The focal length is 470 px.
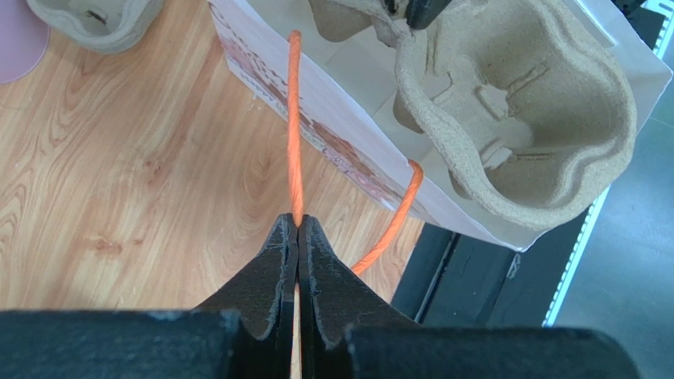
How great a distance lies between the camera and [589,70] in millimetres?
211

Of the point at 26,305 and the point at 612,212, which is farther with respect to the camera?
the point at 612,212

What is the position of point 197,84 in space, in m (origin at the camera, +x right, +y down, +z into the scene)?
(-0.141, -0.106, 0.454)

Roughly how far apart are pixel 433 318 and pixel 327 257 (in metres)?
0.416

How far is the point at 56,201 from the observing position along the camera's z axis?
436mm

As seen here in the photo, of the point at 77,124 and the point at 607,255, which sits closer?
the point at 77,124

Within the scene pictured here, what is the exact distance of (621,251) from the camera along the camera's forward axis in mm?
519

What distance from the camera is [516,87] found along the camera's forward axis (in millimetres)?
233

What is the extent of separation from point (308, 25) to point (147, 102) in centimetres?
29.1

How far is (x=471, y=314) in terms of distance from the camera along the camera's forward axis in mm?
496

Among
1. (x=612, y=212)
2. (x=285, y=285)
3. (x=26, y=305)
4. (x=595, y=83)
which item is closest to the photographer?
(x=285, y=285)

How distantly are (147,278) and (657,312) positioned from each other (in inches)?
21.17

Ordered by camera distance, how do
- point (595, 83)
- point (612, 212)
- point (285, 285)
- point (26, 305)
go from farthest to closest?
point (612, 212)
point (26, 305)
point (595, 83)
point (285, 285)

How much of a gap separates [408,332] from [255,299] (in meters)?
0.053

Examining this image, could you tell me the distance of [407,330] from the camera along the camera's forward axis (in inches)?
1.34

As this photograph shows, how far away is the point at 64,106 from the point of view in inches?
17.13

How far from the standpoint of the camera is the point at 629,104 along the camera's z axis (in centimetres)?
20.6

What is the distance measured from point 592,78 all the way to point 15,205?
0.486 metres

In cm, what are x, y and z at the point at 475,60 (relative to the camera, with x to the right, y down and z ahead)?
(6.9, -6.5, 23.7)

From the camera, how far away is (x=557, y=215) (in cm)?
18.6

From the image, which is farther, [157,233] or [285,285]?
[157,233]

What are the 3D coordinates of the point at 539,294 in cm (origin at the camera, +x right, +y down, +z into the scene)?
(21.0, 10.9, 50.5)
